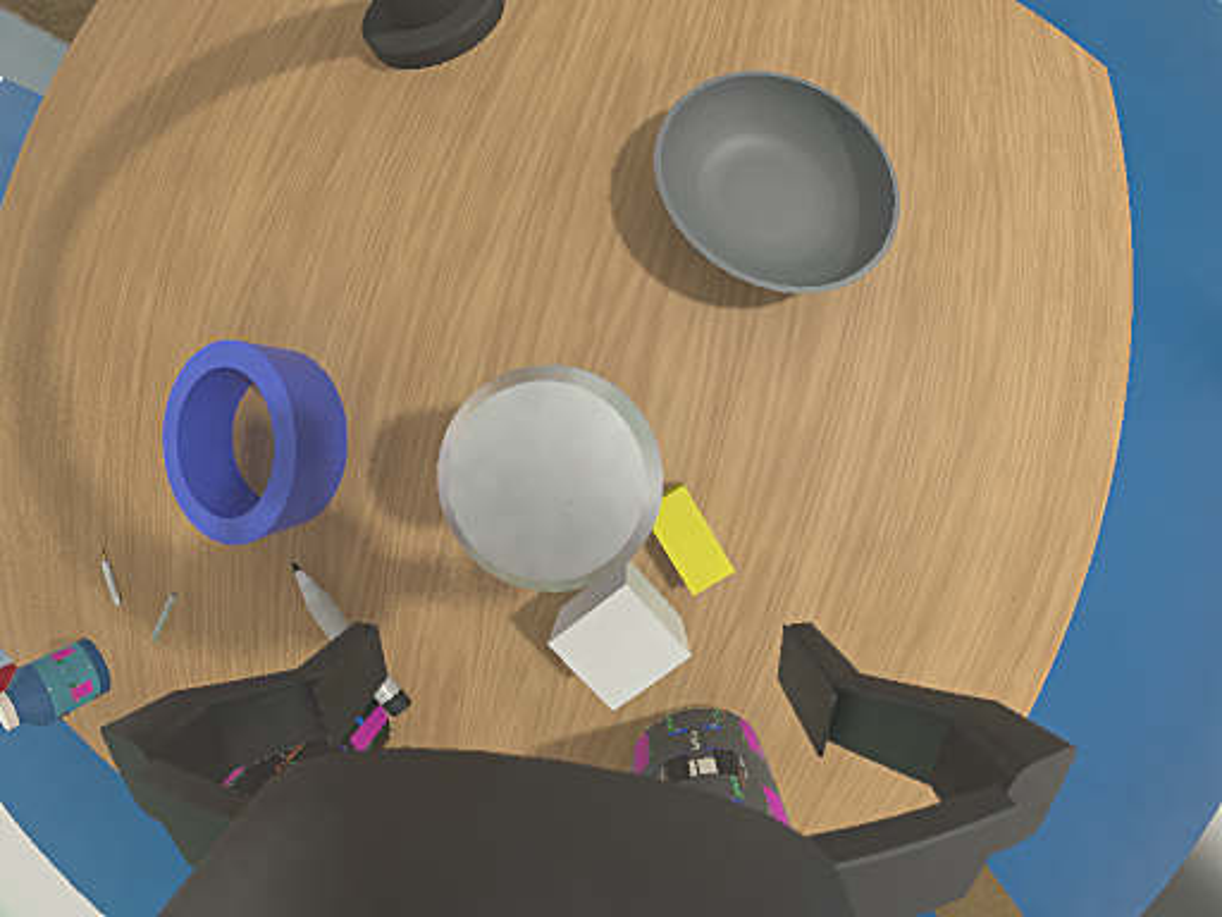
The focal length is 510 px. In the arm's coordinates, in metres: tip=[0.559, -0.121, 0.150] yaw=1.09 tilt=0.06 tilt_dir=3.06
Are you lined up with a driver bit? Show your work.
Driver bit: pixel (163, 617)
Where the gripper would land: (605, 525)
Offset right in the image ≈ -0.326 m
Offset up in the image ≈ -0.075 m
Image right, in the arm's axes = (cos(yaw), sin(yaw)) = (cos(1.09), sin(1.09)) = (0.462, 0.887)
Image up, in the arm's axes = (-sin(yaw), cos(yaw)) = (-0.887, 0.462)
Move = offset right · image right + offset up · image up = -0.326 · (0.462, 0.887) + (-0.075) · (-0.887, 0.462) = (-0.084, -0.324) m
New position = tip + move = (0.559, -0.121) + (-0.084, -0.324) = (0.475, -0.445) m
Distance to move = √((-0.084)² + (-0.324)²) = 0.335 m
Lined up (within 0.02 m)? 0.335 ≥ 0.02, so no
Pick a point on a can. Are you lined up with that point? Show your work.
Can: pixel (550, 478)
Where the gripper would land: (605, 525)
Offset right in the image ≈ -0.005 m
Offset up in the image ≈ 0.039 m
Image right, in the arm's axes = (cos(yaw), sin(yaw)) = (cos(1.09), sin(1.09)) = (0.462, 0.887)
Image up, in the arm's axes = (-sin(yaw), cos(yaw)) = (-0.887, 0.462)
Move = offset right · image right + offset up · image up = -0.005 · (0.462, 0.887) + 0.039 · (-0.887, 0.462) = (-0.037, 0.014) m
New position = tip + move = (0.559, -0.121) + (-0.037, 0.014) = (0.522, -0.107) m
Distance to move = √((-0.037)² + 0.014²) = 0.040 m
Lined up (within 0.02 m)? 0.040 ≥ 0.02, so no
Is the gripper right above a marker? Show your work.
Marker: pixel (337, 622)
Where the gripper would land: (605, 525)
Offset right in the image ≈ -0.149 m
Offset up in the image ≈ -0.053 m
Image right, in the arm's axes = (cos(yaw), sin(yaw)) = (cos(1.09), sin(1.09)) = (0.462, 0.887)
Image up, in the arm's axes = (-sin(yaw), cos(yaw)) = (-0.887, 0.462)
Move = offset right · image right + offset up · image up = -0.149 · (0.462, 0.887) + (-0.053) · (-0.887, 0.462) = (-0.022, -0.157) m
New position = tip + move = (0.559, -0.121) + (-0.022, -0.157) = (0.537, -0.278) m
Distance to move = √((-0.022)² + (-0.157)²) = 0.159 m
Lined up (within 0.02 m)? 0.159 ≥ 0.02, so no
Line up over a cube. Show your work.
Cube: pixel (619, 636)
Where the gripper would land: (605, 525)
Offset right in the image ≈ 0.007 m
Offset up in the image ≈ -0.039 m
Image right, in the arm's axes = (cos(yaw), sin(yaw)) = (cos(1.09), sin(1.09)) = (0.462, 0.887)
Image up, in the arm's axes = (-sin(yaw), cos(yaw)) = (-0.887, 0.462)
Move = offset right · image right + offset up · image up = 0.007 · (0.462, 0.887) + (-0.039) · (-0.887, 0.462) = (0.038, -0.012) m
New position = tip + move = (0.559, -0.121) + (0.038, -0.012) = (0.597, -0.133) m
Distance to move = √(0.038² + (-0.012)²) = 0.040 m
Lined up before moving (within 0.02 m)? 0.040 ≥ 0.02, so no
